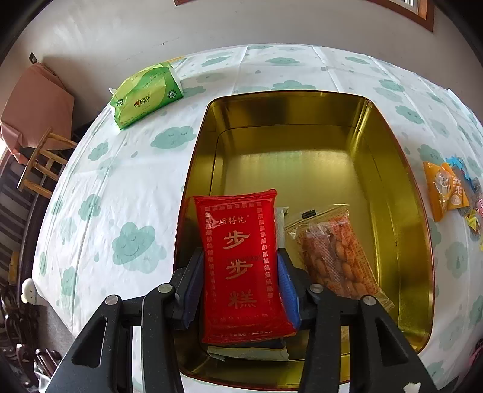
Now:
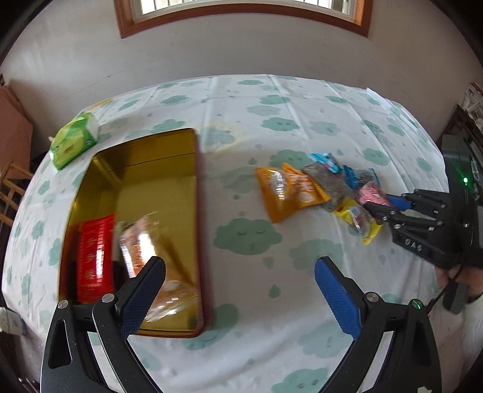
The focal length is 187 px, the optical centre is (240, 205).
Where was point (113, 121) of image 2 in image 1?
[199, 75]
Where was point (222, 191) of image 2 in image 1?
hidden
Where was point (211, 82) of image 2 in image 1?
[316, 52]
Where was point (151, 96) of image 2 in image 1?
[246, 54]
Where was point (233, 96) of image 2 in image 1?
[352, 72]
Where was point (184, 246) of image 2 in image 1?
[372, 245]
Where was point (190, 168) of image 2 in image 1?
[352, 144]
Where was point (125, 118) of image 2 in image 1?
[219, 72]
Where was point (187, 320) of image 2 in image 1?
hidden
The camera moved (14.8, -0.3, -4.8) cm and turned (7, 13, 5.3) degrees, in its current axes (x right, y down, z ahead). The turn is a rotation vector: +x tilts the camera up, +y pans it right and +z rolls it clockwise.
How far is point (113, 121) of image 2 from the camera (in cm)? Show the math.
In image 1: (199, 75)
Lens distortion: too large to triangulate
Depth by eye ≈ 35.5 cm
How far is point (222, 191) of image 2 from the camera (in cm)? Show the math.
In image 1: hidden, so can't triangulate
Depth by eye ≈ 23.2 cm
